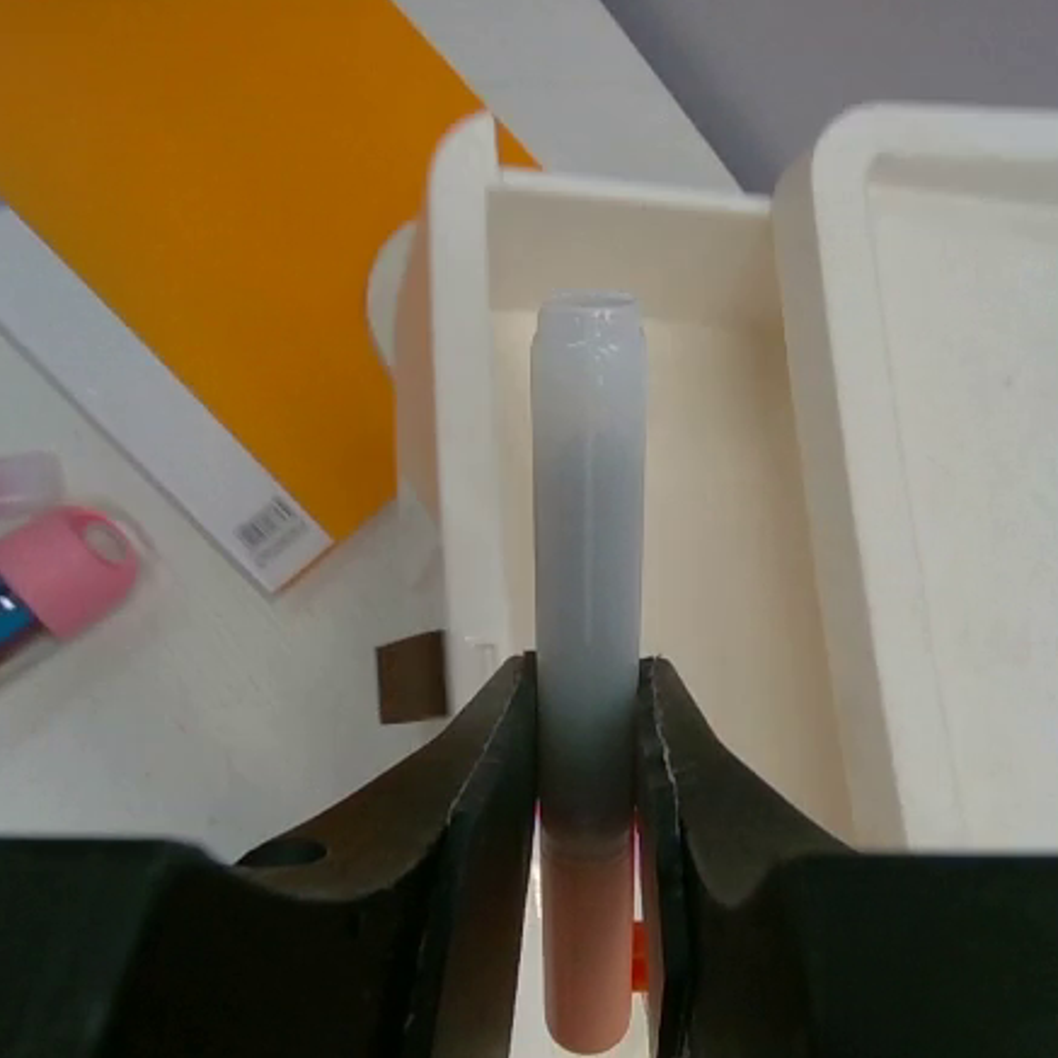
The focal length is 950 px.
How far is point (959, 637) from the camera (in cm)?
23.2
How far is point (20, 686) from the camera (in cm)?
36.4
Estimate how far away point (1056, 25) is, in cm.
38.6
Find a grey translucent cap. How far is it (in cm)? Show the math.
Position in the image: (589, 512)
Edges: (538, 674), (637, 674)
Span in pixels = 637 - 538 = 99 px
True span ≈ 1.3 cm
Depth = focal length × true span / span in pixels = 950 × 1.3 / 99 = 12.5 cm
